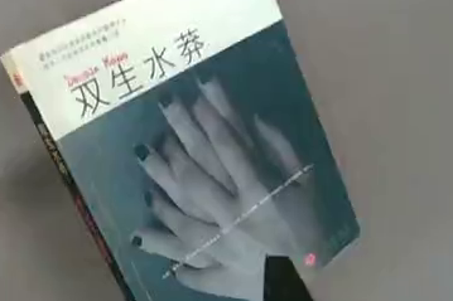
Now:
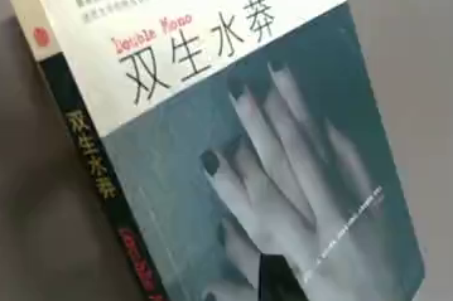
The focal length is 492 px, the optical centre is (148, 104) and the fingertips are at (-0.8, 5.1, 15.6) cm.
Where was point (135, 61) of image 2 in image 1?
[83, 89]
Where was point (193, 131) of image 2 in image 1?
[128, 131]
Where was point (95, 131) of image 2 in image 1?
[51, 136]
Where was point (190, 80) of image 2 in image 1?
[127, 97]
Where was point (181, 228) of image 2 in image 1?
[115, 193]
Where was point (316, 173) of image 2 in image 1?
[239, 155]
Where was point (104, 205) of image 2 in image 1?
[64, 179]
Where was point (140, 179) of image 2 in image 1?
[85, 164]
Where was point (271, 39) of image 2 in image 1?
[201, 60]
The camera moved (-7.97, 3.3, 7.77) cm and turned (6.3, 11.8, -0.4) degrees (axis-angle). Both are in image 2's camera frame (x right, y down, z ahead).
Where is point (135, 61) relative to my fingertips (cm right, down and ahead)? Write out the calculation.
In image 1: (83, 89)
Lens distortion: small
With the camera's turn undone = (83, 89) rotated by (-6.3, -11.8, 0.4) degrees = (-25, 143)
Parallax in x = -25 − 135 = -160 px
Pixels from centre = -25 − 148 = -173 px
Depth = (focal length × move right − pixels from centre × move ahead) / parallax = (492 × (-7.97) − (-173) × 7.77) / (-160) = (-3921.24 − (-1344.21)) / (-160) = -2577.03 / (-160) = 16.1 cm
Right of the camera = (x − centre x) × depth / focal length = (135 − 148) × 16.1 / 492 = -0.4 cm
Down from the camera = (y − centre y) × depth / focal length = (61 − 104) × 16.1 / 492 = -1.4 cm
Offset = (right, down, depth) − fingertips = (-0.4, -1.4, 16.1) − (-0.8, 5.1, 15.6) = (0.4, -6.5, 0.5) cm
Between the fingers? no
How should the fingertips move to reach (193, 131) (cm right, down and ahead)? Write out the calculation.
In image 1: (128, 131)
Lens distortion: small
With the camera's turn undone = (128, 131) rotated by (-6.3, -11.8, 0.4) degrees = (23, 187)
Parallax in x = 23 − 193 = -170 px
Pixels from centre = 23 − 148 = -125 px
Depth = (focal length × move right − pixels from centre × move ahead) / parallax = (492 × (-7.97) − (-125) × 7.77) / (-170) = (-3921.24 − (-971.25)) / (-170) = -2949.99 / (-170) = 17.4 cm
Right of the camera = (x − centre x) × depth / focal length = (193 − 148) × 17.4 / 492 = 1.6 cm
Down from the camera = (y − centre y) × depth / focal length = (131 − 104) × 17.4 / 492 = 1.0 cm
Offset = (right, down, depth) − fingertips = (1.6, 1.0, 17.4) − (-0.8, 5.1, 15.6) = (2.4, -4.1, 1.8) cm
Between the fingers? no
